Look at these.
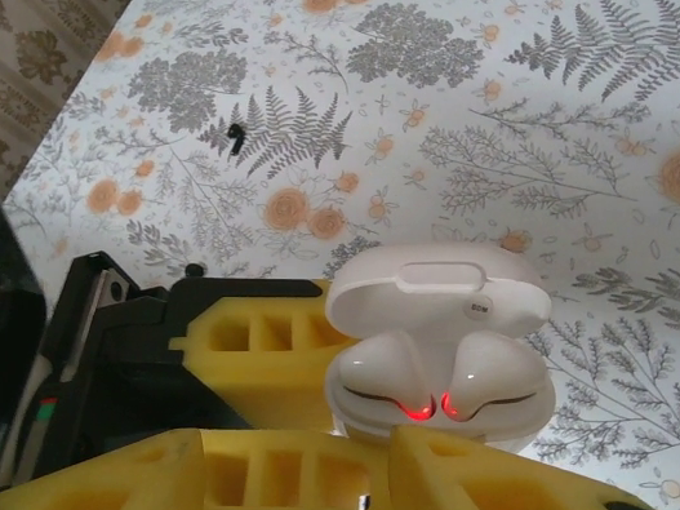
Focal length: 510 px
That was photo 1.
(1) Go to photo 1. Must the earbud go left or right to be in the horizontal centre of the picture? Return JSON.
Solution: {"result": "left"}
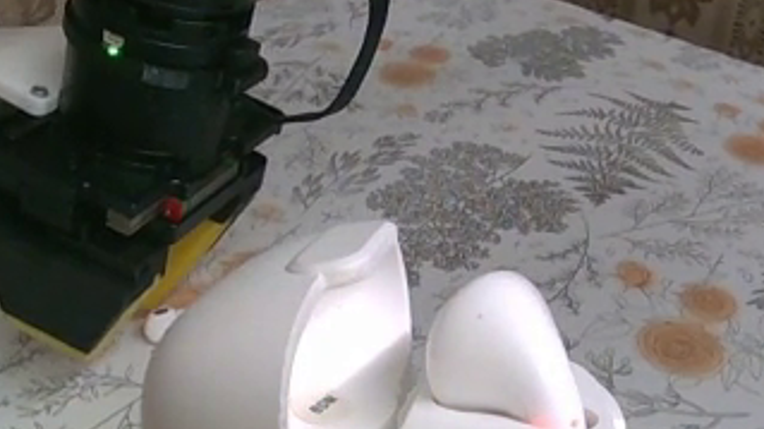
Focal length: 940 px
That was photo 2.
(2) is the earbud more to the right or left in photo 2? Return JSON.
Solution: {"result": "right"}
